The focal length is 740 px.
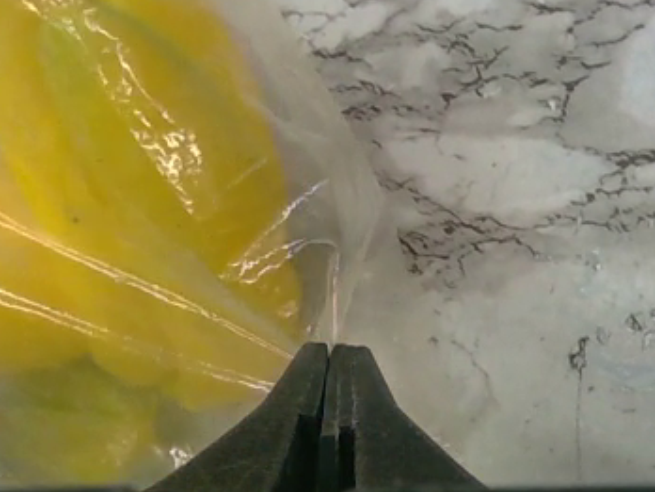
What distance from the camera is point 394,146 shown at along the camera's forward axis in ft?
0.820

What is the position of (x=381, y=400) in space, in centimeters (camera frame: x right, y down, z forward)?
(0.8, 2.3, 10.9)

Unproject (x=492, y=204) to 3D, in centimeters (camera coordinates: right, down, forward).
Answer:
(5.0, -1.2, 22.2)

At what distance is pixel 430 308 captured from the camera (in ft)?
0.747

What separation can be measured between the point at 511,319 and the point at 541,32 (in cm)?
8.8

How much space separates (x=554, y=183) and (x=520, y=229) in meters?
0.016

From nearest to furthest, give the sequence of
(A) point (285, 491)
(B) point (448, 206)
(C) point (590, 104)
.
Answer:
(A) point (285, 491), (C) point (590, 104), (B) point (448, 206)

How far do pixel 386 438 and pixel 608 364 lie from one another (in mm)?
117

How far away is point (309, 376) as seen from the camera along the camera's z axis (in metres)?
0.121

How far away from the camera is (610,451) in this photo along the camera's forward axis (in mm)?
185

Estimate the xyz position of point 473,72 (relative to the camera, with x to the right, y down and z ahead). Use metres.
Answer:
(0.047, -0.055, 0.237)

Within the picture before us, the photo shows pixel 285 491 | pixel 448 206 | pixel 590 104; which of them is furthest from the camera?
pixel 448 206

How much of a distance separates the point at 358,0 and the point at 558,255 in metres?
0.128

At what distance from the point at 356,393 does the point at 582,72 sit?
0.143 meters

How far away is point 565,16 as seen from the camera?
220mm

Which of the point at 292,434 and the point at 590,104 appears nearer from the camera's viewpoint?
the point at 292,434

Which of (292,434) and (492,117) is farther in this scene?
(492,117)

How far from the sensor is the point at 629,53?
20.5 cm

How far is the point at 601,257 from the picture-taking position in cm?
19.7

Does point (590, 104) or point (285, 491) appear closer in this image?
point (285, 491)

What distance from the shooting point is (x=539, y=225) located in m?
0.211

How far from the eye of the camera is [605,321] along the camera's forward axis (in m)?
0.193

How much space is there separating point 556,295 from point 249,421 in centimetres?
12.7
